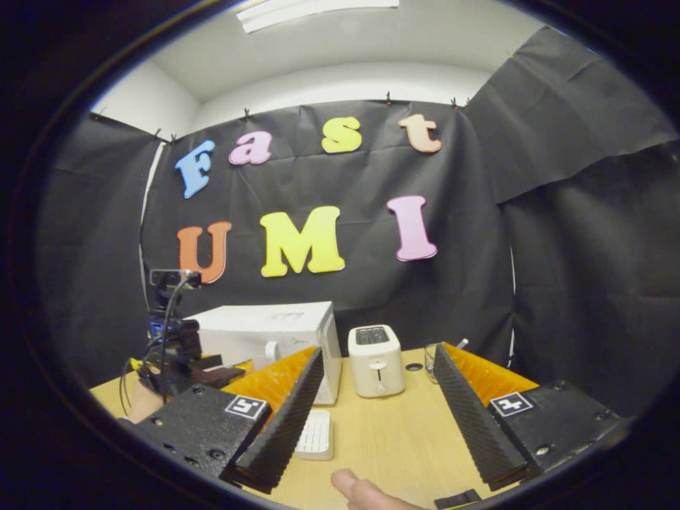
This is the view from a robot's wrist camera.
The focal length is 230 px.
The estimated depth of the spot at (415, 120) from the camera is 91.5 cm.
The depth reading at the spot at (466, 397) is 7.2 cm.
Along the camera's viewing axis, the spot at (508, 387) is 6.7 cm out.
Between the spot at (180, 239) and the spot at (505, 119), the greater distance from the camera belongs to the spot at (180, 239).
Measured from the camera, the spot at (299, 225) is 92.7 cm away.
